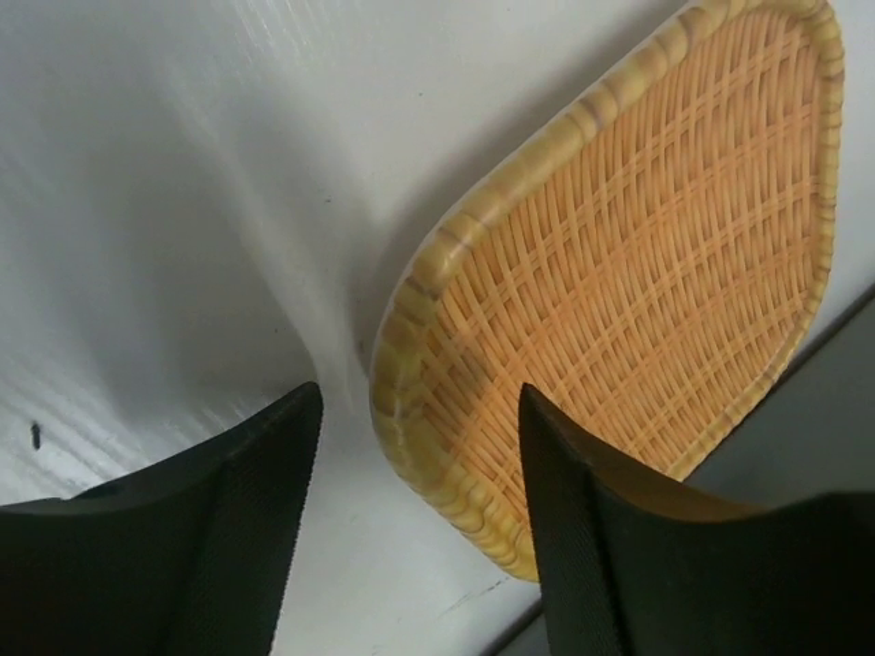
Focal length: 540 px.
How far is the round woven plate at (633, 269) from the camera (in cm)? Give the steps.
Physical size ≈ 19.2 cm
Edges: (419, 492), (842, 69)
Size in pixels = √((842 − 419)² + (492 − 69)²) = 598 px
Depth = focal length × physical size / size in pixels = 540 × 19.2 / 598 = 17.3 cm
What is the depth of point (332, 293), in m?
0.139
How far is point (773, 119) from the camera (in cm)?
18.2
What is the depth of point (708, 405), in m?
0.247
